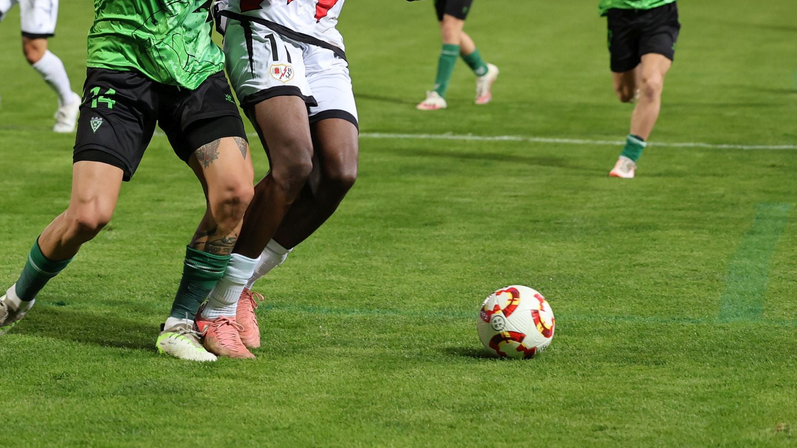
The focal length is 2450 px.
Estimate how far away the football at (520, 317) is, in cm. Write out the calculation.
Endpoints: (477, 321), (555, 321)
Physical size: about 28.3 cm
Size in the image = 555 - 477 = 78 px
Distance = focal length * physical size / size in the image = 2450 * 28.3 / 78 = 888.9 cm
